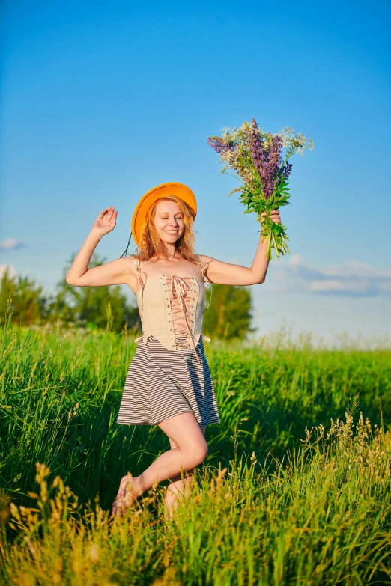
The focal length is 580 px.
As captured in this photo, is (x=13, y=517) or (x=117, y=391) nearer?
(x=13, y=517)

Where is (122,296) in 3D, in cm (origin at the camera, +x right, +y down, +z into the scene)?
(-436, 22, 3491)

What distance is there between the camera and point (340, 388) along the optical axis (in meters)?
9.01

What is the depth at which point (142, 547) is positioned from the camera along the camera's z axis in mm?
2600

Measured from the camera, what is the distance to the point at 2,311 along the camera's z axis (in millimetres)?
26344

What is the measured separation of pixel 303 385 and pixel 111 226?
520 cm

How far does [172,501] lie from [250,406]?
3613 millimetres

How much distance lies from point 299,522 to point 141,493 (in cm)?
103

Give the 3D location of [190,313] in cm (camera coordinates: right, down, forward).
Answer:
(-3, 13, 389)

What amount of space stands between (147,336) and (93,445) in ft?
3.85

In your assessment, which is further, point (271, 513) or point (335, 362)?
point (335, 362)

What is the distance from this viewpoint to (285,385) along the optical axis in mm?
7887

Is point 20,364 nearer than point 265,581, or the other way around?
point 265,581

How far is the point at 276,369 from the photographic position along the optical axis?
27.2 ft

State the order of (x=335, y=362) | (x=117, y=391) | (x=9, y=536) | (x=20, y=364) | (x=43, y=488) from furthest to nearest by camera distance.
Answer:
(x=335, y=362) > (x=117, y=391) > (x=20, y=364) > (x=9, y=536) > (x=43, y=488)

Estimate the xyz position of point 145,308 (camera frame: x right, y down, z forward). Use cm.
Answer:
(-33, 11, 391)

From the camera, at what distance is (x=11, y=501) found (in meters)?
3.56

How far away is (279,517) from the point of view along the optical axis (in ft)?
9.91

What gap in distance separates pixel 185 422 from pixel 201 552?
0.97 meters

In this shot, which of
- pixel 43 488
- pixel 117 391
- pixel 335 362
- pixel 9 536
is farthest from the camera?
pixel 335 362

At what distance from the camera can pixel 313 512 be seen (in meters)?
2.95

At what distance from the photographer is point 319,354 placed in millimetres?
10461

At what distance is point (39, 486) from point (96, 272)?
1441 millimetres
